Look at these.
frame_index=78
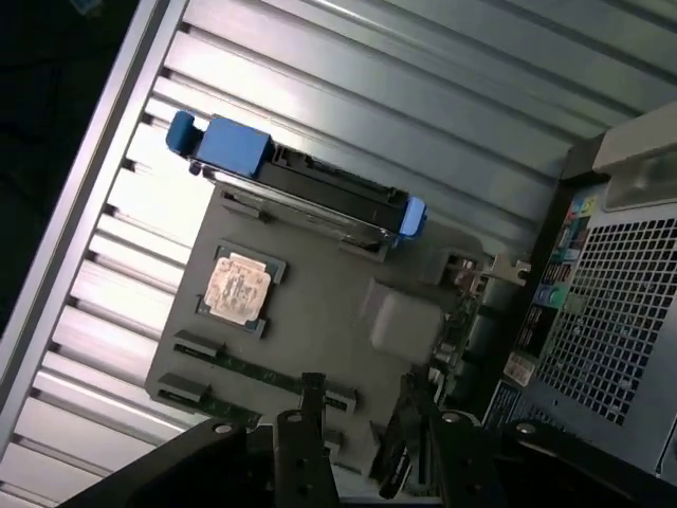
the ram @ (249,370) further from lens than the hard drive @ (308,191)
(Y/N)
Y
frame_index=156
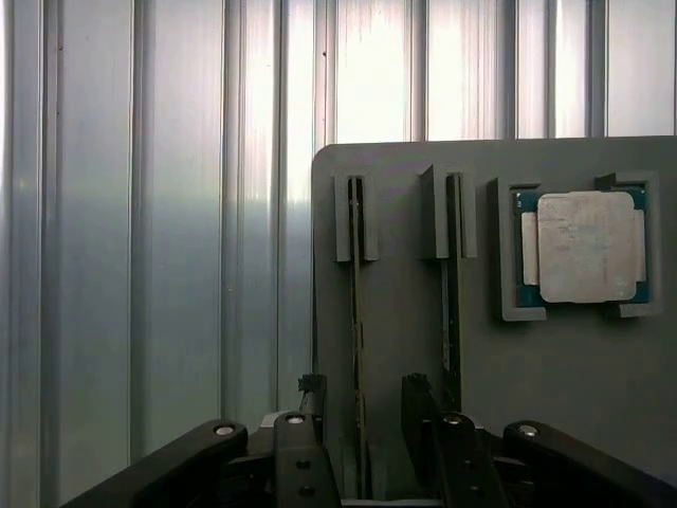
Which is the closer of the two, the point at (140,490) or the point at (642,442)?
point at (140,490)
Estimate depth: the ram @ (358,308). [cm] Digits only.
16.0
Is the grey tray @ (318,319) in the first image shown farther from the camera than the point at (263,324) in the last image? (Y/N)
Y
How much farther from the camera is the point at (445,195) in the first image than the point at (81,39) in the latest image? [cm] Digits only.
15.5
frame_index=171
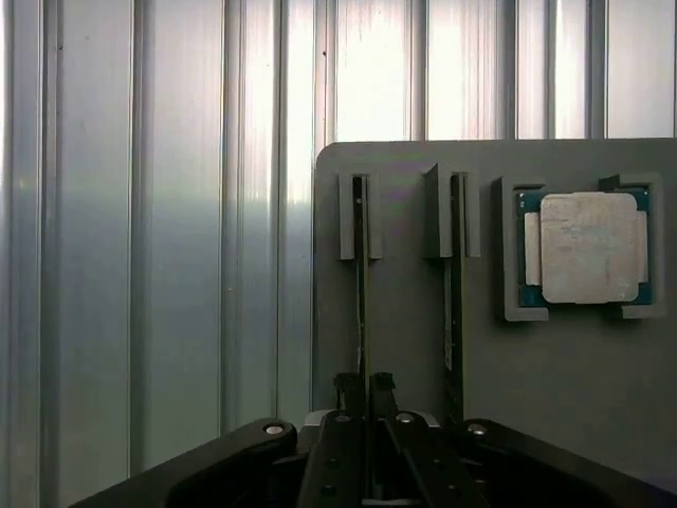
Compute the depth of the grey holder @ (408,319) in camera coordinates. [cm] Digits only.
17.3
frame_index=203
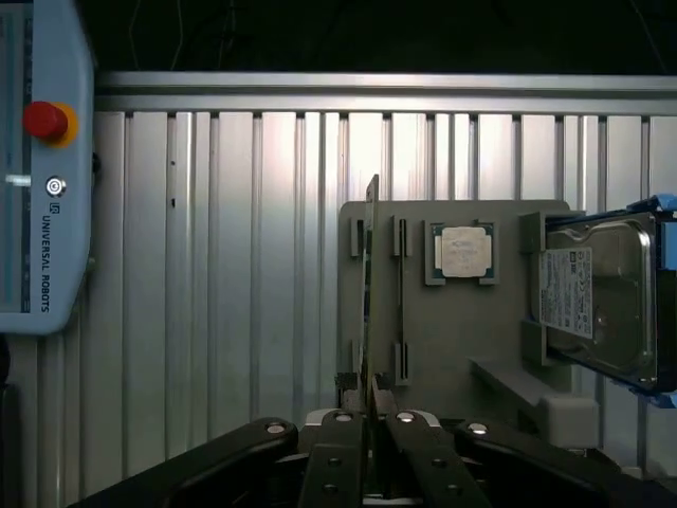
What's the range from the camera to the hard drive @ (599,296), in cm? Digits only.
26.8
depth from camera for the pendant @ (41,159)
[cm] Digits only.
33.6
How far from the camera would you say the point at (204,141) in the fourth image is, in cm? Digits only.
38.1
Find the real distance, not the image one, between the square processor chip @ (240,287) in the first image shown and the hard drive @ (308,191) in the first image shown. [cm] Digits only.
15.3
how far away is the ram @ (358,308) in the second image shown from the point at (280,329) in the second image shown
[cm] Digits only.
4.0
